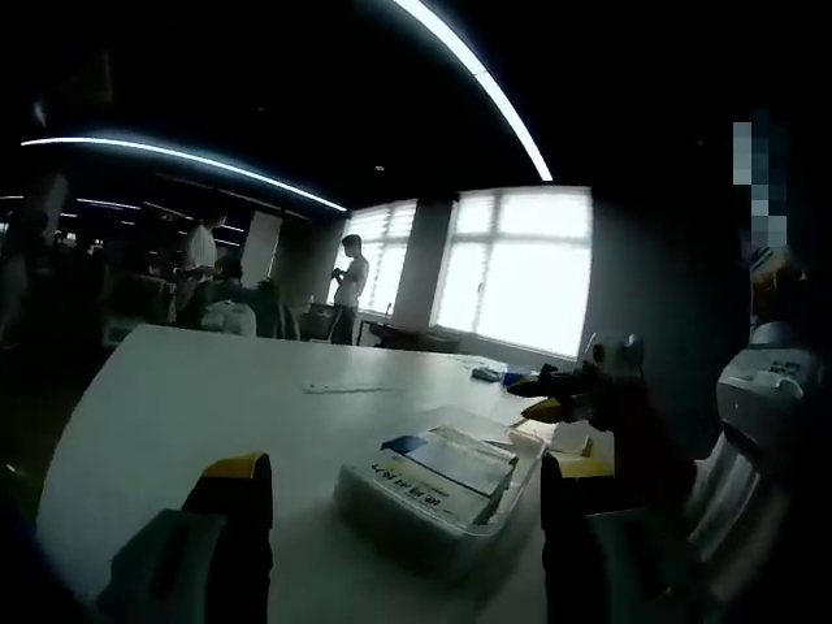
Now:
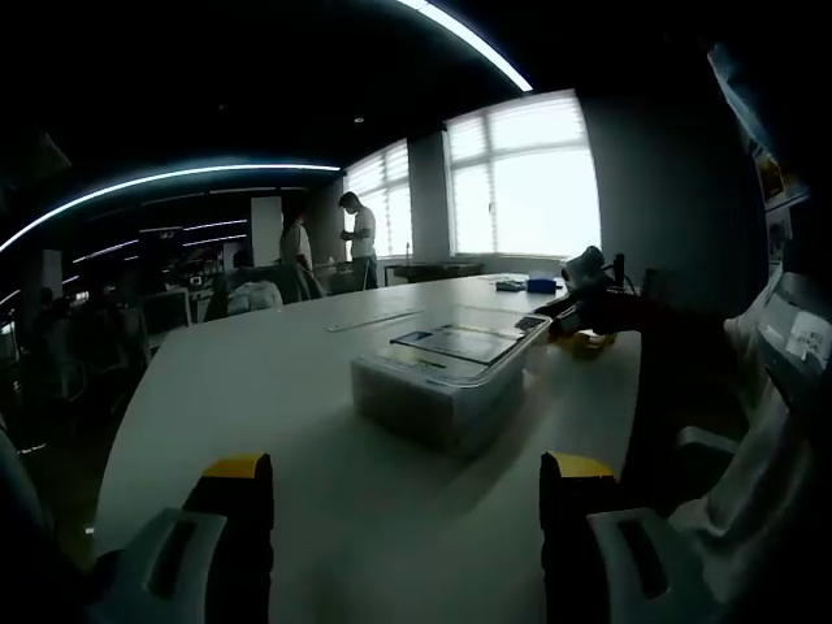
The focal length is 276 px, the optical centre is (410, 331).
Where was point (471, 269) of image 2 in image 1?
[446, 345]
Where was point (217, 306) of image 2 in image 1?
[191, 312]
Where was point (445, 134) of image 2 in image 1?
[455, 205]
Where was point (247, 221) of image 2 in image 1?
[244, 232]
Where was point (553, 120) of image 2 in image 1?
[562, 214]
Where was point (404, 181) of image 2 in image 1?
[403, 241]
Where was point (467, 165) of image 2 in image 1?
[468, 241]
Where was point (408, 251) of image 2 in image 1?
[388, 311]
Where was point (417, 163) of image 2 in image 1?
[421, 226]
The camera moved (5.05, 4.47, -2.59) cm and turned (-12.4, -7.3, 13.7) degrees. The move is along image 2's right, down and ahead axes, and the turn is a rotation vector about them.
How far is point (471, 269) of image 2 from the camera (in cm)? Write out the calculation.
Match in image 1: (446, 345)
Lens distortion: small
Without the rotation = (446, 345) rotated by (12.4, 7.3, -13.7) degrees = (478, 271)
Shift in x = 478 - 471 = 7 px, too small to triangulate
Depth ≈ 298.5 cm
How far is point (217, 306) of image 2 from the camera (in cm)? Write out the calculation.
Match in image 1: (191, 312)
Lens distortion: too large to triangulate
Depth ≈ 113.8 cm
